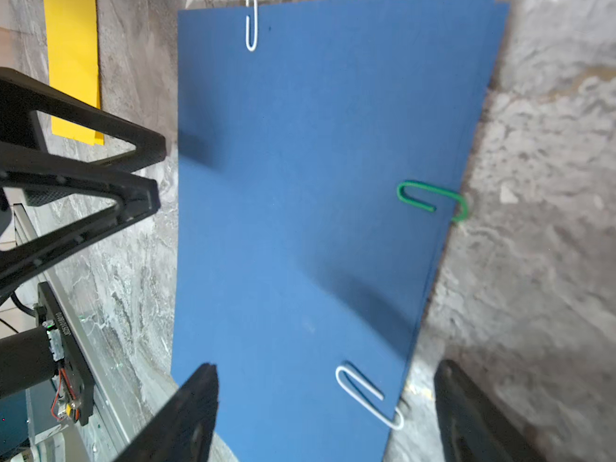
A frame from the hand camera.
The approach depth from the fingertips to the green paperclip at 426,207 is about 2 centimeters.
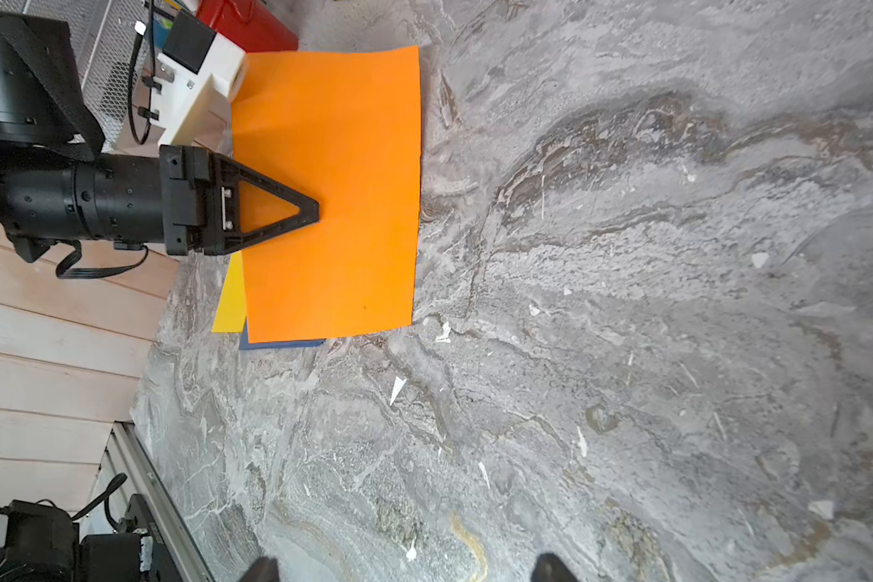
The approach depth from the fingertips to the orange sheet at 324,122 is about 31 centimeters.
